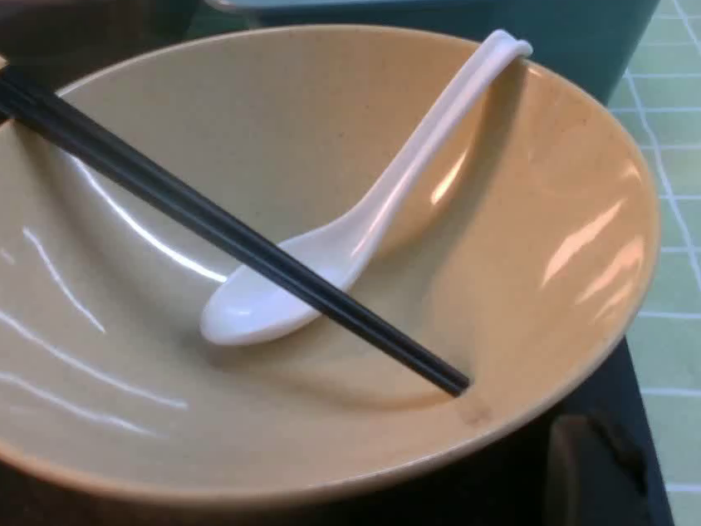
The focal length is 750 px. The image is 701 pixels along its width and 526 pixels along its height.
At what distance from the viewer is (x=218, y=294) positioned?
0.933 feet

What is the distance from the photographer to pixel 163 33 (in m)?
0.392

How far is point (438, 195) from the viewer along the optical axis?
0.963 ft

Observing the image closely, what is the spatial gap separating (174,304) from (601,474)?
0.730 feet

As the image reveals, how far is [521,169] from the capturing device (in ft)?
0.882

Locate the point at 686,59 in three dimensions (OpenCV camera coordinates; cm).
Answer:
(18.1, -11.0, 40.2)

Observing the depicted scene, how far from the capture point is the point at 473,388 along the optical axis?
234 mm

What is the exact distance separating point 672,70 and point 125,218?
0.950ft

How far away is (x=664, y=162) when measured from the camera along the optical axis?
1.126ft

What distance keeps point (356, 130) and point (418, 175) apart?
0.040 m

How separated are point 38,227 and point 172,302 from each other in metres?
0.053

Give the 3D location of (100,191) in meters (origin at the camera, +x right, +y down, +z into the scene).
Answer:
(-0.095, -0.027, 0.293)

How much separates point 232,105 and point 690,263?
7.60 inches

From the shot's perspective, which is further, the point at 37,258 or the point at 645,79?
the point at 645,79

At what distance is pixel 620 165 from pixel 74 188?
194 mm

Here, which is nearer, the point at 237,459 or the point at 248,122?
the point at 237,459

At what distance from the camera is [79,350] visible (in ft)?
0.836

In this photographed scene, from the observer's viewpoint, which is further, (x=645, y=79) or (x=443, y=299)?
(x=645, y=79)

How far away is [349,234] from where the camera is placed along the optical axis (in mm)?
287

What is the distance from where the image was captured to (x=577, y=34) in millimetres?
324

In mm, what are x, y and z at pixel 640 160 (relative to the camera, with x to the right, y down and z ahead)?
(84, -29, 215)
